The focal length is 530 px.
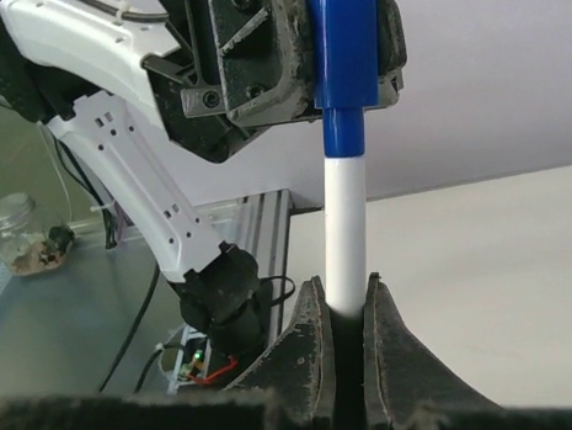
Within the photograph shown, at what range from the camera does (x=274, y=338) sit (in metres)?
0.665

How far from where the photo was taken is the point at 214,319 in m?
0.573

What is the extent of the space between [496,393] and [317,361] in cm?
50.0

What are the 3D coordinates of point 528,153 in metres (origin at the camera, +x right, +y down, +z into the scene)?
(0.395, -0.101, 0.822)

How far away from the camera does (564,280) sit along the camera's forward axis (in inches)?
23.47

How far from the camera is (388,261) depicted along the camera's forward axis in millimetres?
707

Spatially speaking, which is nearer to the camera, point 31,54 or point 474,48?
point 31,54

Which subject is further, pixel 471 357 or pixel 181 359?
pixel 181 359

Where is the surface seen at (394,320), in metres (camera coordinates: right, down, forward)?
(0.023, 0.022, 0.109)

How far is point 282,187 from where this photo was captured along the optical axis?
0.906 m

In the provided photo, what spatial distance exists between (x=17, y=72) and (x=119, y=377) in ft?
1.269

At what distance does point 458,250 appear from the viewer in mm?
685

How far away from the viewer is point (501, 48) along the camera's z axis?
0.722 m

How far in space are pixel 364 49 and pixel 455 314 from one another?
1.813 feet

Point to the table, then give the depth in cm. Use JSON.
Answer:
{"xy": [570, 243], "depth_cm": 63.8}

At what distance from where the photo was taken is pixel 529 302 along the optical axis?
589 millimetres

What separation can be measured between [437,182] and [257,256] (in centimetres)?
32.7

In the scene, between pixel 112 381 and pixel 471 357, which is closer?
pixel 471 357
